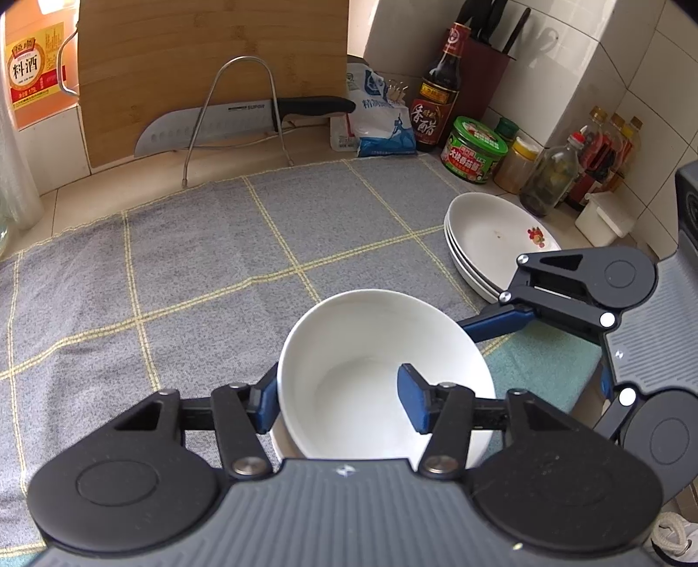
The white bowl at (371, 362) and the grey checked cloth at (196, 262) sit about 19 centimeters from each other.
Comparing how far the point at (145, 181) and the grey checked cloth at (196, 262) are from the camera, the nearer is the grey checked cloth at (196, 262).
Along the camera's viewing axis, the white bowl at (371, 362) is 18 centimeters out.
A string stretched from the point at (525, 405) to the cutting board at (210, 74) would measure 40 centimeters.
Between the point at (590, 223) and the cutting board at (210, 74), the more distant from the lens is the point at (590, 223).
In camera coordinates, the point at (241, 513) has a depth of 4 centimeters.
Going straight from the point at (496, 138) to the point at (145, 181) covers 54 centimeters.
The point at (505, 371) appears at a camera distance of 28 centimeters.
